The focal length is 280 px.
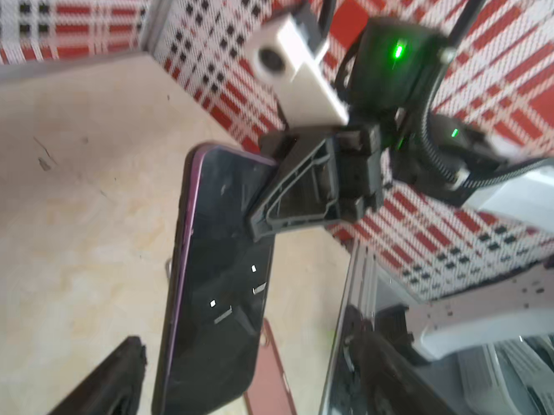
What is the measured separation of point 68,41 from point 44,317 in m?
0.495

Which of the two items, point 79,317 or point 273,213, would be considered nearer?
point 273,213

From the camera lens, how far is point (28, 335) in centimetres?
29.2

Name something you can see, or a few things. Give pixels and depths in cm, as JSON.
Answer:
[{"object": "pink case", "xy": [269, 381], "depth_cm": 44.1}]

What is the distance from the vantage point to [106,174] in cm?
44.0

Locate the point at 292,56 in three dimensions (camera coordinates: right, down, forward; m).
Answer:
(0.010, -0.094, 0.183)

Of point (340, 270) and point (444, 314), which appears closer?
point (444, 314)

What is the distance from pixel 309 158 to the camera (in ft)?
0.649

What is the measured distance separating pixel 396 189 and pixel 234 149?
612 millimetres

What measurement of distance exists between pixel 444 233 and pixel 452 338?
34.7 cm

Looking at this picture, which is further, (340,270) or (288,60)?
(340,270)

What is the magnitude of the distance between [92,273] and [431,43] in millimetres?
435

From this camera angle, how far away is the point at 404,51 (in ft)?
0.715

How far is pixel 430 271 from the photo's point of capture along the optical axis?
2.537 ft

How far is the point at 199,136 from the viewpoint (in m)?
0.624

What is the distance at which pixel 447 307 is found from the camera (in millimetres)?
436

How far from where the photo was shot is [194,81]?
28.09 inches

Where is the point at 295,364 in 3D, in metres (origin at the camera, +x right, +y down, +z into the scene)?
(0.028, 0.243, 0.487)
